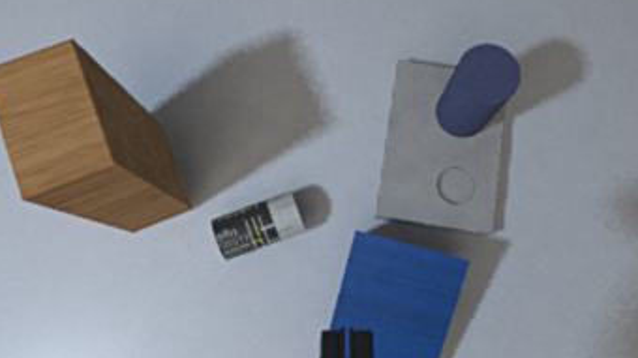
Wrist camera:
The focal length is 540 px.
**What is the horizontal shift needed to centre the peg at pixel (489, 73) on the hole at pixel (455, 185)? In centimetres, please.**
4.8 cm

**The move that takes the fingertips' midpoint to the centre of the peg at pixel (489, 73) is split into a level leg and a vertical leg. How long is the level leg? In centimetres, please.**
14.6 cm

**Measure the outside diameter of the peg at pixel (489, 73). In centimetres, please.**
3.4 cm

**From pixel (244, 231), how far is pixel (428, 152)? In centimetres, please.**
12.1 cm

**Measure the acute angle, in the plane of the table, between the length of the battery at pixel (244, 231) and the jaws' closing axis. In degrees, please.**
21 deg

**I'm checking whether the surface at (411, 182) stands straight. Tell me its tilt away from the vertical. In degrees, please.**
90 deg

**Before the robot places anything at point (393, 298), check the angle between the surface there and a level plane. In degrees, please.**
23 deg

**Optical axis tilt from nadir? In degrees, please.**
12 deg

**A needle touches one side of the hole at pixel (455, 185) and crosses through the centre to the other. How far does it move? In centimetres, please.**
2.4 cm

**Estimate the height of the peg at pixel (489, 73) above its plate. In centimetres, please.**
6.2 cm

